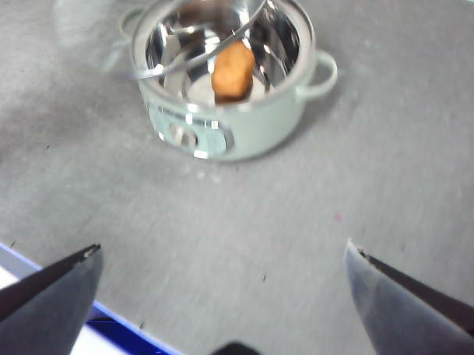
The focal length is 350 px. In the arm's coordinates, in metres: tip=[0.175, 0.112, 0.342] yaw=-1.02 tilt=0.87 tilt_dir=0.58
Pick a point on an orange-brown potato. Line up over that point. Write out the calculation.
Orange-brown potato: pixel (234, 64)
Spot straight below the gripper: (234, 338)
Error right in the picture ≈ -0.003 m
Error up in the picture ≈ 0.335 m
Picture right, in the arm's axes = (cos(yaw), sin(yaw)) = (cos(-1.02), sin(-1.02)) = (0.523, -0.852)
Picture up, in the arm's axes = (-sin(yaw), cos(yaw)) = (0.852, 0.523)
Move = error right * picture right + error up * picture up = -0.003 * (0.523, -0.852) + 0.335 * (0.852, 0.523) = (0.284, 0.178) m
Goal = tip + move = (0.175, 0.112) + (0.284, 0.178) = (0.459, 0.290) m
Length of the move = sqrt(0.284^2 + 0.178^2) = 0.335 m
Lined up to begin with (within 0.02 m)? 0.335 >= 0.02, so no
